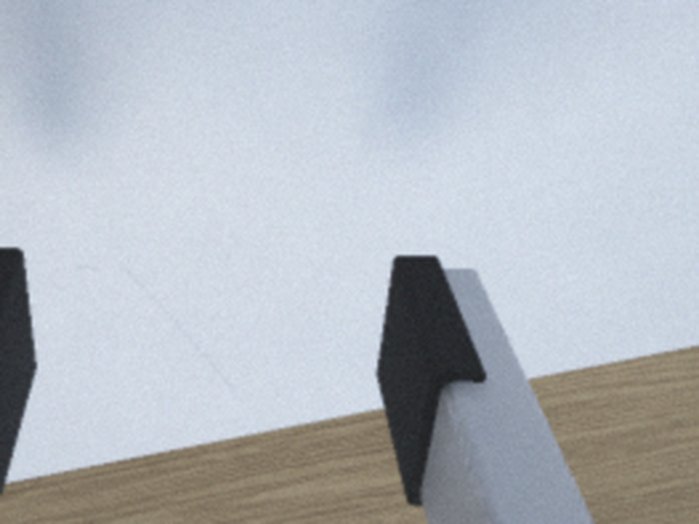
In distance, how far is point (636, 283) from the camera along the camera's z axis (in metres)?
0.212

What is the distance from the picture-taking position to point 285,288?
0.195 meters

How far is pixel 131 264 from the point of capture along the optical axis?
0.184 meters

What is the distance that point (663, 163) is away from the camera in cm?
19.2

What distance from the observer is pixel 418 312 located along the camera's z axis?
122mm

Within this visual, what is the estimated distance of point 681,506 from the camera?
62.77 inches
